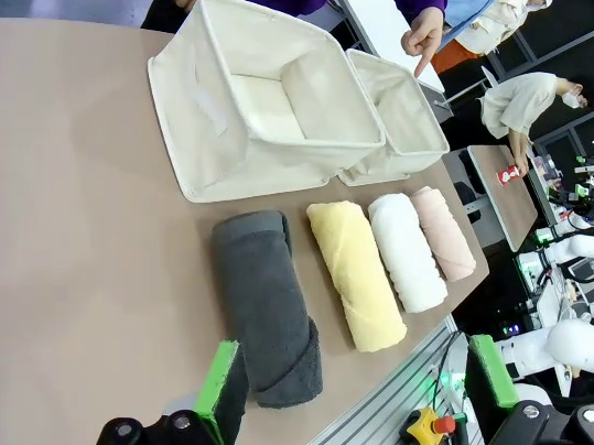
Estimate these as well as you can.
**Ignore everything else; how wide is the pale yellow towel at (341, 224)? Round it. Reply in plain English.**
The estimated width of the pale yellow towel at (341, 224) is 7cm.

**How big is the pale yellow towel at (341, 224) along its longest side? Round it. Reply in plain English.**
In real life, the pale yellow towel at (341, 224) is about 21cm long.

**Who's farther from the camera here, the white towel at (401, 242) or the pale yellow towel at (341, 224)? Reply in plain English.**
Of the white towel at (401, 242) and the pale yellow towel at (341, 224), the more remote from the camera is the white towel.

